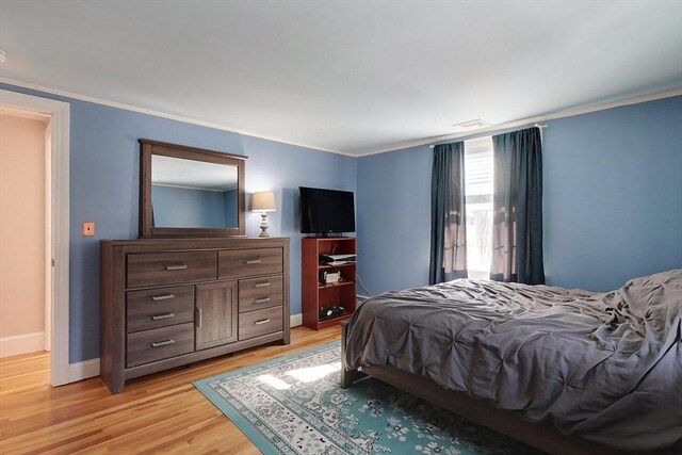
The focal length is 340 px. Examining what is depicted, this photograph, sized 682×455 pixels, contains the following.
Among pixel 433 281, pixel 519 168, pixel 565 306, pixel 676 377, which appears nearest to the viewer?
pixel 676 377

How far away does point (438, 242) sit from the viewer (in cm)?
408

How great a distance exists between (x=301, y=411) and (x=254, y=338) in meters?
1.24

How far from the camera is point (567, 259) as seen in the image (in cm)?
323

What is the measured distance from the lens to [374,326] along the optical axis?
2.30m

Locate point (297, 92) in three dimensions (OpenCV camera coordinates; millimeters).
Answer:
(-347, -1087, 2734)

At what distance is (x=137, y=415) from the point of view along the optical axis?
2.24 m

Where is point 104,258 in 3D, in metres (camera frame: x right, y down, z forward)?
(-1.88, 0.25, 2.71)

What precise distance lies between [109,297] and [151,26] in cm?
195

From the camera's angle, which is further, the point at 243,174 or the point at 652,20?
the point at 243,174

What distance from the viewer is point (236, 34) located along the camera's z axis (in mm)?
1923

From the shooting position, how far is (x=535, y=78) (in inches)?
98.4

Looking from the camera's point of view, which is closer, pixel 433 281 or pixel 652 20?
pixel 652 20

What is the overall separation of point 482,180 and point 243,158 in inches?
106

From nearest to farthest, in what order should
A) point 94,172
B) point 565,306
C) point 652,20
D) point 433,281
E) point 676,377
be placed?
point 676,377, point 652,20, point 565,306, point 94,172, point 433,281

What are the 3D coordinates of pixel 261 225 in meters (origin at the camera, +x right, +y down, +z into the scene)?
(-0.89, -0.02, 3.80)

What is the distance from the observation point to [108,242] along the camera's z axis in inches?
103

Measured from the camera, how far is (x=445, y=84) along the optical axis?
8.58ft

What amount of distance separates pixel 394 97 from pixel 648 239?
241 cm

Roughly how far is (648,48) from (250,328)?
3.67m

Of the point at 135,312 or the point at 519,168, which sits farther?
the point at 519,168

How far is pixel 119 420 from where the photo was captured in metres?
2.18

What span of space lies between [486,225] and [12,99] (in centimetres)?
435
